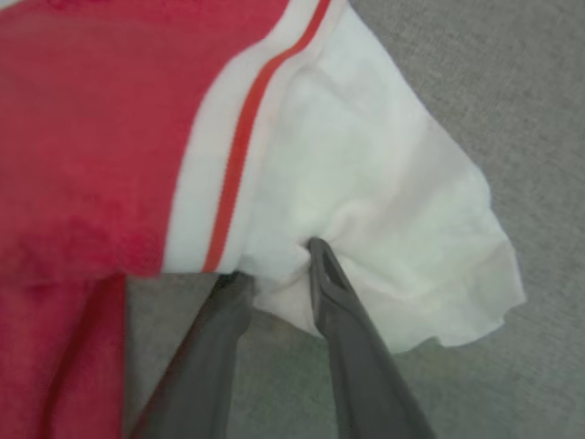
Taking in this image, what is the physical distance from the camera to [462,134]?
101 millimetres

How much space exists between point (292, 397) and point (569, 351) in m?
0.10

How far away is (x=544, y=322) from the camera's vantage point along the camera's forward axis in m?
0.10

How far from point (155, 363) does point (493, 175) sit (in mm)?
127

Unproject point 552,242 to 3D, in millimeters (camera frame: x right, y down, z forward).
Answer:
(88, 8, 105)

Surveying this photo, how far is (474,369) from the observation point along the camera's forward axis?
4.07 inches

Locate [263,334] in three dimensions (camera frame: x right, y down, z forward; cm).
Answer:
(-0.9, 3.8, 9.7)

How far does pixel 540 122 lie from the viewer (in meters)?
0.10

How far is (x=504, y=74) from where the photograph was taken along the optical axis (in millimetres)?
103

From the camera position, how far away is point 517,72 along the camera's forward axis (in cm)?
10.4

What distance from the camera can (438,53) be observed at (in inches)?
3.96

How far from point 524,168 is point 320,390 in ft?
0.33

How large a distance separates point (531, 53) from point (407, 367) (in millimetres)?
115

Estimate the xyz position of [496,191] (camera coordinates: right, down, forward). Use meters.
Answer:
(0.068, -0.009, 0.103)

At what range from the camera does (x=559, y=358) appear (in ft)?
0.35

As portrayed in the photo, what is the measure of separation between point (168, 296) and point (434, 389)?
3.71 inches

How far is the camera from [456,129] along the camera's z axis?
10.1 centimetres
